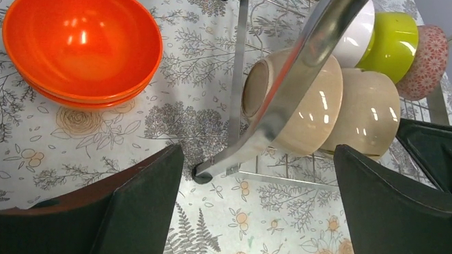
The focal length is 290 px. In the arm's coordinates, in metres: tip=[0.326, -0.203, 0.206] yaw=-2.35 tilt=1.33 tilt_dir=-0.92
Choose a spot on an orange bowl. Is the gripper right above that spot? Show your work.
Orange bowl: at (82, 39)
Spot straight below the gripper: (172, 194)
Error right in the image ~ -0.107 m
Error up in the image ~ 0.119 m
Image right, in the arm's axes = (cos(yaw), sin(yaw)) = (cos(-2.35), sin(-2.35)) = (-0.703, -0.711)
Image up, in the arm's axes = (-sin(yaw), cos(yaw)) = (0.711, -0.703)
Move = error right * image right + error up * image up = -0.107 * (-0.703, -0.711) + 0.119 * (0.711, -0.703) = (0.160, -0.008) m
Goal = tip + move = (0.326, -0.203) + (0.160, -0.008) = (0.486, -0.211) m
Distance to move = sqrt(0.160**2 + (-0.008)**2) = 0.160 m
Lined up (within 0.02 m)? 0.160 >= 0.02, so no
